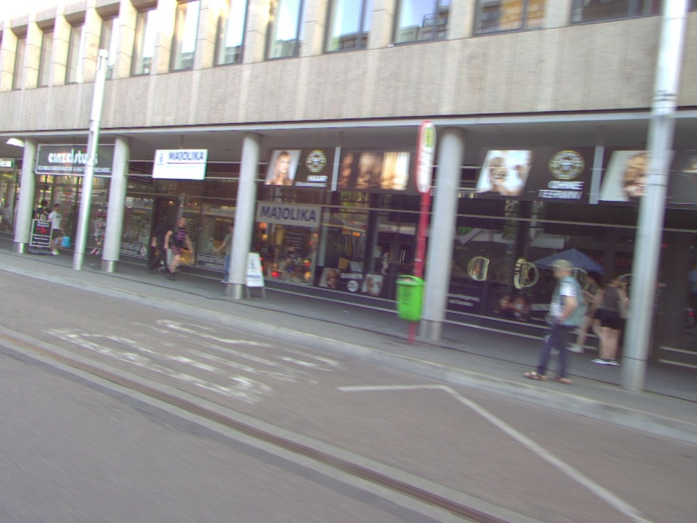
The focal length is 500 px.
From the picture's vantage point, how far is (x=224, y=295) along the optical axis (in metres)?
12.6

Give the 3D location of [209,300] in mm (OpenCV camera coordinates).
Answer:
(-3063, 842, 11170)

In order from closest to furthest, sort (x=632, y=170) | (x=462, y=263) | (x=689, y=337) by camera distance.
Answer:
(x=632, y=170) < (x=689, y=337) < (x=462, y=263)

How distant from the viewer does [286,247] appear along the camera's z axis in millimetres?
23061

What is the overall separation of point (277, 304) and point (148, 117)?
20.2 feet

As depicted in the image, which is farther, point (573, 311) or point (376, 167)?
point (376, 167)

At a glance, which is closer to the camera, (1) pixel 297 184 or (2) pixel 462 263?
(1) pixel 297 184

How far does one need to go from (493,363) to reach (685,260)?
528cm

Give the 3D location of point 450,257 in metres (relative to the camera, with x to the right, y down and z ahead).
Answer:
(1.91, -0.06, 9.11)

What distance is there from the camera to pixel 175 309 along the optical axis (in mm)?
9562

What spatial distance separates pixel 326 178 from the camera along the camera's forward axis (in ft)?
35.0

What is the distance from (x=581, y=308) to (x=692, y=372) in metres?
4.41

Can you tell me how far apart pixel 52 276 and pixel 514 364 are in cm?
1054

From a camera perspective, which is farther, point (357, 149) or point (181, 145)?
point (181, 145)

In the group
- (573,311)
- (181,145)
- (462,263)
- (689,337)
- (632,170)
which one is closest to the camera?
(573,311)

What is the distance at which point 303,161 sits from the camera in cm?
1099

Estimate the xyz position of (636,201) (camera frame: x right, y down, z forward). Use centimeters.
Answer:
(447, -90, 745)

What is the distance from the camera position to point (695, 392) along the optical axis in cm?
702

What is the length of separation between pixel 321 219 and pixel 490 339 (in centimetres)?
634

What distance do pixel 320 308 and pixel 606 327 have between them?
627 cm

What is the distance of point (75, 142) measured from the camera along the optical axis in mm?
16611

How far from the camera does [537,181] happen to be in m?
8.25

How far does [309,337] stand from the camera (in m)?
7.88
